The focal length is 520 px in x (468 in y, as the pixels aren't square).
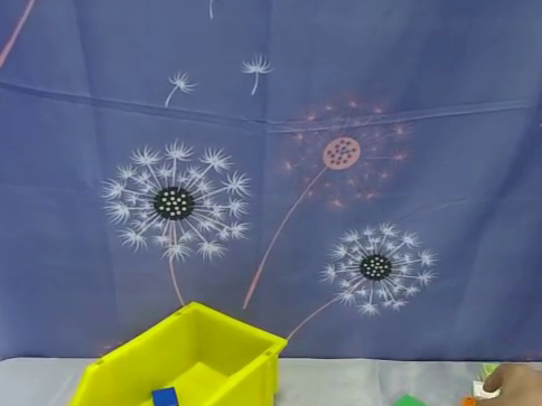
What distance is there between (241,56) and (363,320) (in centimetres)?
42.1

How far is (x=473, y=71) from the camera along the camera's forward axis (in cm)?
58.5

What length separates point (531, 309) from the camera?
0.74 meters

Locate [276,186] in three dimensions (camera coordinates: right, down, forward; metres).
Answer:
(0.005, -0.020, 0.632)

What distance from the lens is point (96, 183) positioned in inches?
24.60

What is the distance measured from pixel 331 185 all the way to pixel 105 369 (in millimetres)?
363

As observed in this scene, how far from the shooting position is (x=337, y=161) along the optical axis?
619 millimetres

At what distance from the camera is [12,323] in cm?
72.9

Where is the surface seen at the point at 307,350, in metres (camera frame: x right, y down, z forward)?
(0.055, 0.244, 0.758)

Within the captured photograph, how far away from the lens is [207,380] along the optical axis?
68.4 cm

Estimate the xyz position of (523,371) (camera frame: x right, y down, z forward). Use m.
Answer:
(0.257, 0.190, 0.522)

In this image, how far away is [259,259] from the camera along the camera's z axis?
690mm

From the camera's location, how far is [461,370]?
0.75 meters

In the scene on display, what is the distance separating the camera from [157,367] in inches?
26.30
